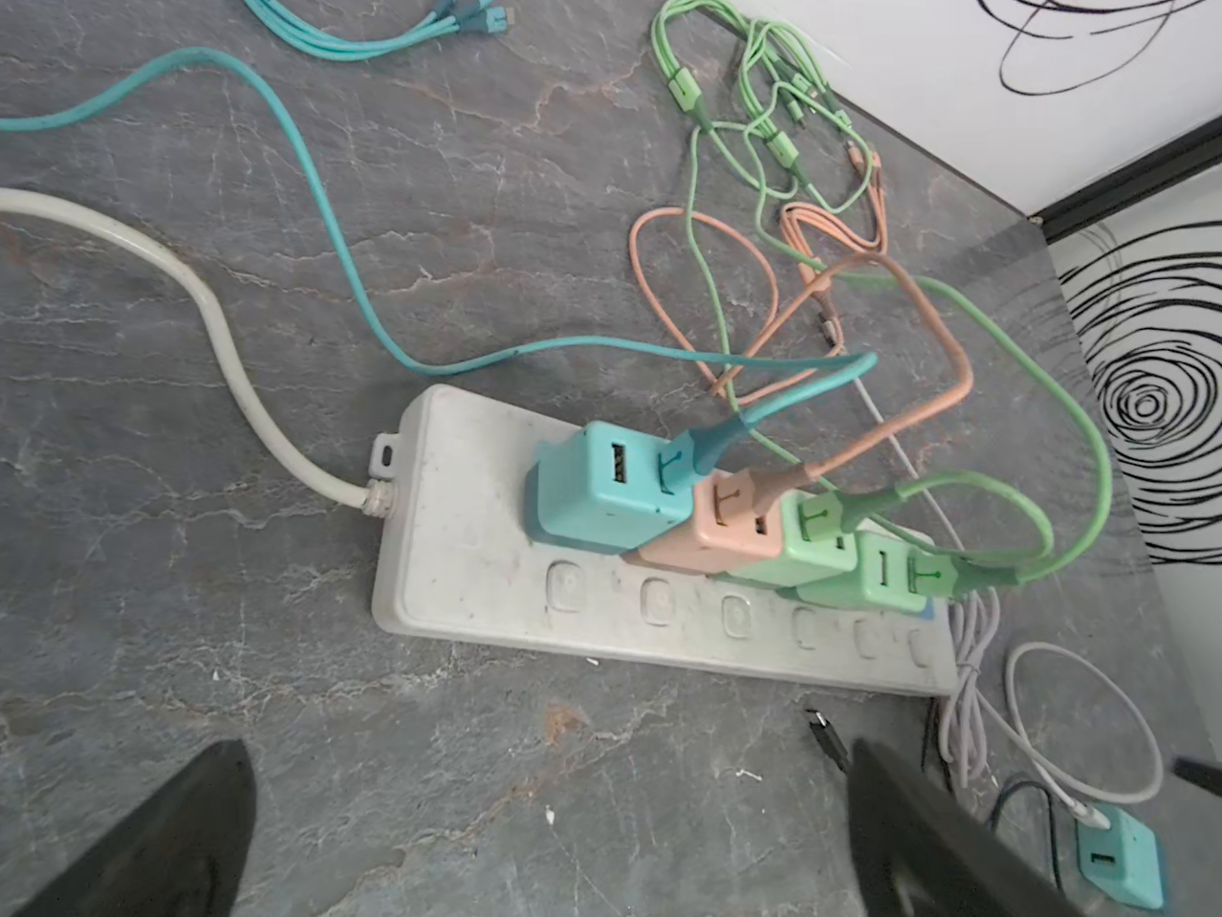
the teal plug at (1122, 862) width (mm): 46
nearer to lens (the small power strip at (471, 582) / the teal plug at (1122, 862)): small power strip
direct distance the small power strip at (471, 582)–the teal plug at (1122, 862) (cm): 43.9
